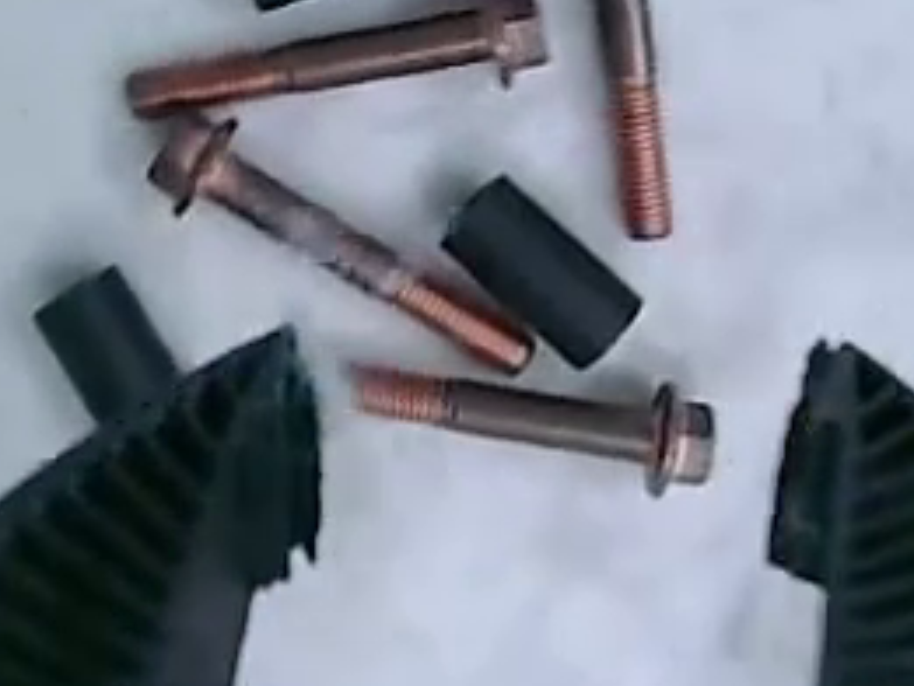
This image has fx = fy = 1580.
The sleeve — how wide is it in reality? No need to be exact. 2 cm.
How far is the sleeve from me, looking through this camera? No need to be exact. 26 cm.
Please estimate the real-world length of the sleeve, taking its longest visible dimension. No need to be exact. 3 cm.
